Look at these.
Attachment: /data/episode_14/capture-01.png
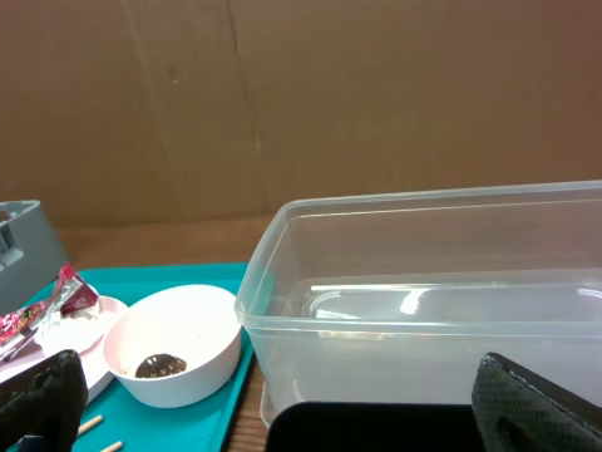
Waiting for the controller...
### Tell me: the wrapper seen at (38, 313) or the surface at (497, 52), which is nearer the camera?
The wrapper seen at (38, 313)

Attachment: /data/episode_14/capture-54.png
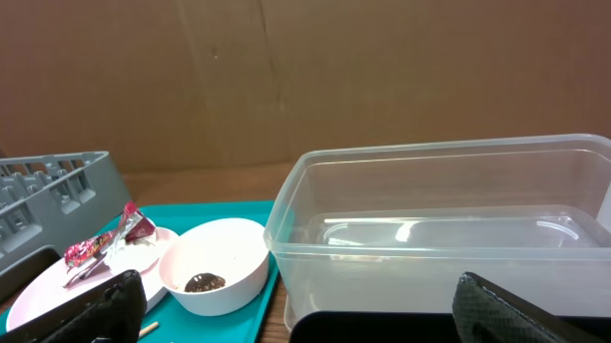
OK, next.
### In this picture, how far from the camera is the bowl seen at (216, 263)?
377 mm

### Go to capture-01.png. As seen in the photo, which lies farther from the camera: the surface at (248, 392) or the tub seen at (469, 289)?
The tub seen at (469, 289)

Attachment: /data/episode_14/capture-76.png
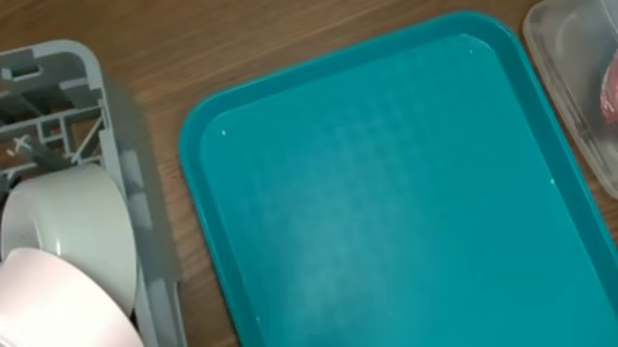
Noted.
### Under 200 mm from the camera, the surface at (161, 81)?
No

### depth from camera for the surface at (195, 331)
407 mm

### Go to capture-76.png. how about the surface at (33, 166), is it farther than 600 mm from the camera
No

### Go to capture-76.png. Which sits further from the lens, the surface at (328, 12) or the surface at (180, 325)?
The surface at (328, 12)

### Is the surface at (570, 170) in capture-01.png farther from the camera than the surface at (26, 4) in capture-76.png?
Yes

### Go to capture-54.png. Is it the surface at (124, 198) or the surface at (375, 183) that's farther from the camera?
The surface at (124, 198)

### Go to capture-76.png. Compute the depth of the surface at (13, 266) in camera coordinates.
282 mm

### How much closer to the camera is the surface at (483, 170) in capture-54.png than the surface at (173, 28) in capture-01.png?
168 mm

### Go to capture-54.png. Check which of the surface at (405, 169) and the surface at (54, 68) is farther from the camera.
The surface at (54, 68)

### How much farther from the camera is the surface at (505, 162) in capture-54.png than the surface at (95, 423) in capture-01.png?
53 mm

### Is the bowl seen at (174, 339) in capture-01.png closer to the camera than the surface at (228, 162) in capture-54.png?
Yes

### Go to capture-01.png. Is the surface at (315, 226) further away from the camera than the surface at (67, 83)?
No

